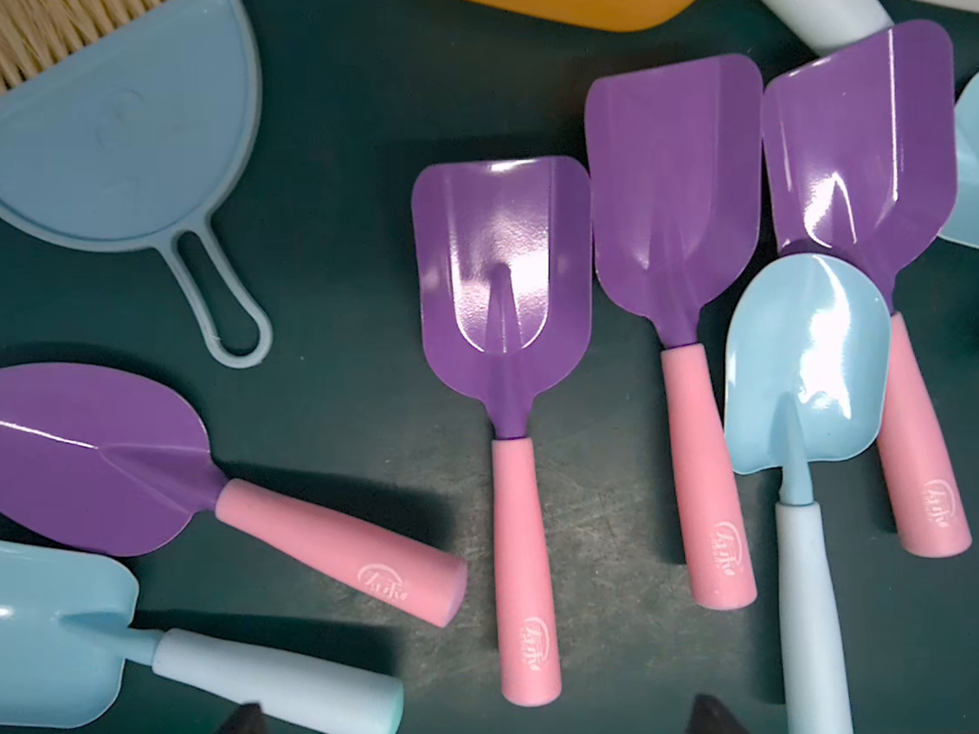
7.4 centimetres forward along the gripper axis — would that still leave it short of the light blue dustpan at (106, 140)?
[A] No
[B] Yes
[B] Yes
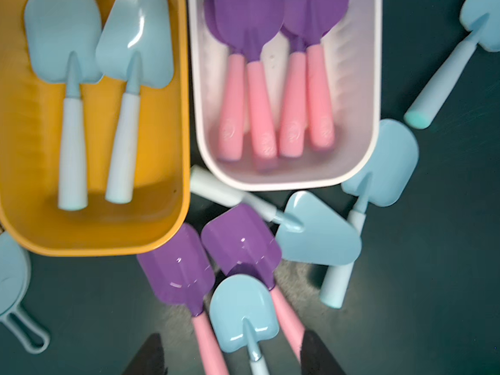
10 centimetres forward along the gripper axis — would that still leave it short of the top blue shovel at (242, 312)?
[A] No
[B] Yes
[B] Yes
